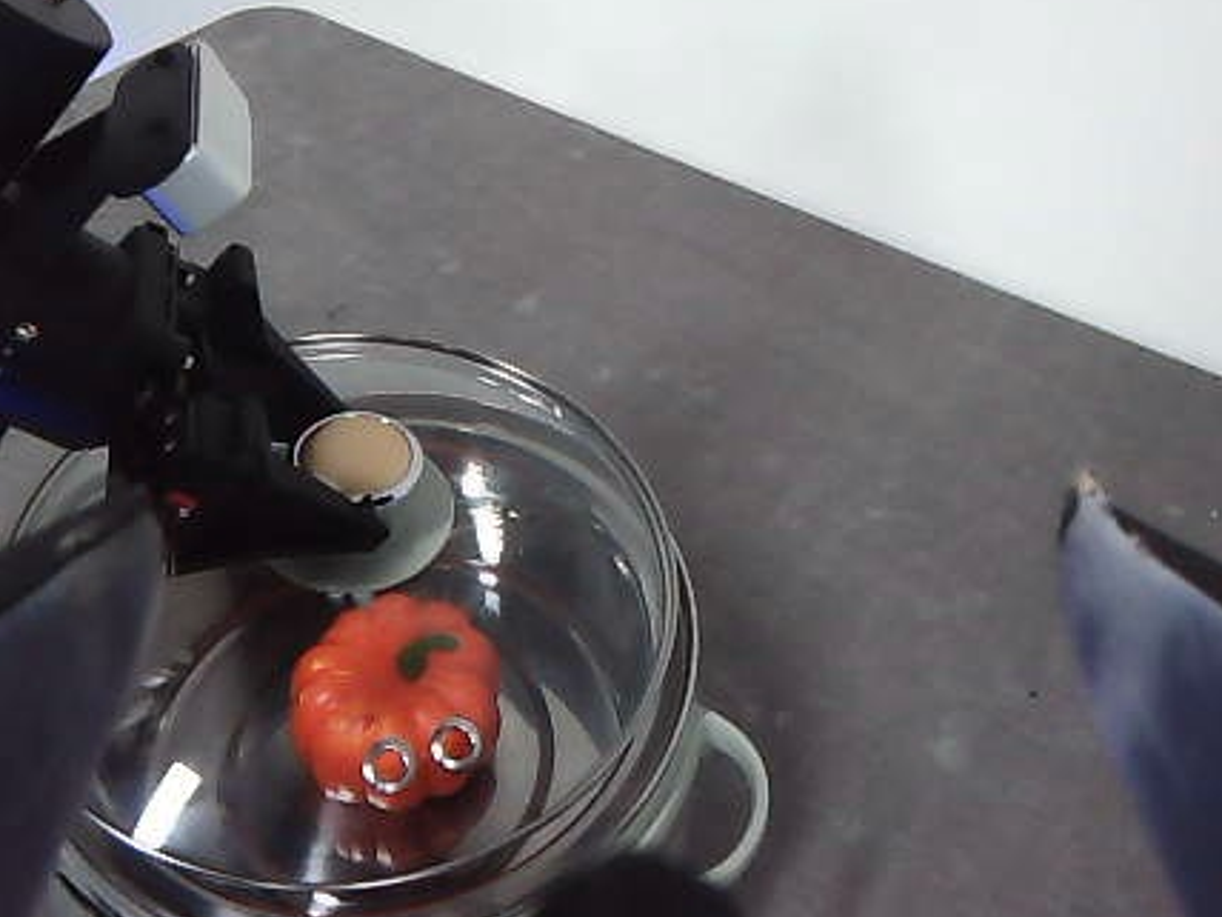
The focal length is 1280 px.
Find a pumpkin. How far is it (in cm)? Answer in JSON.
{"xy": [398, 718], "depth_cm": 48.5}
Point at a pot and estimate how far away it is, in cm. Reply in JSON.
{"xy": [392, 889], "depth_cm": 40.0}
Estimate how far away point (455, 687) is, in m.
0.50
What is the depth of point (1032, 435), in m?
0.76
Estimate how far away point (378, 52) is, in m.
1.08
